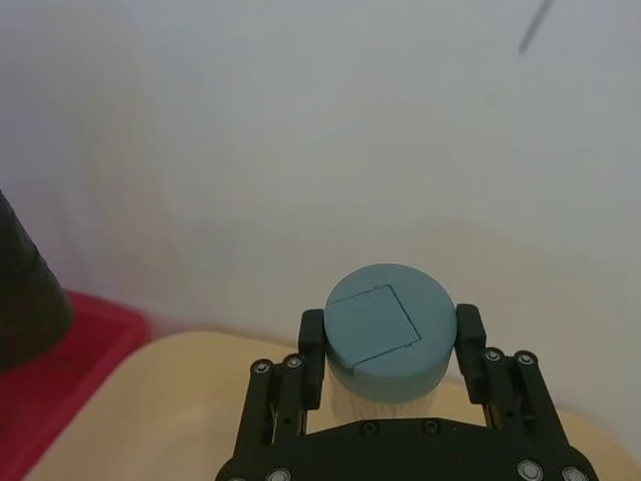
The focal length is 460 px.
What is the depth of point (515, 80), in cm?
22.2
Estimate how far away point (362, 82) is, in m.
0.235
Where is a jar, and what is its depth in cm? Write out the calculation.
Position in the image: (388, 334)
Edges: (390, 264), (390, 402)
Span in the image = 402 - 264 = 138 px
Real span ≈ 5.2 cm
Depth = focal length · real span / span in the image = 460 · 5.2 / 138 = 17.3 cm
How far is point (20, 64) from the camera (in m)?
0.268
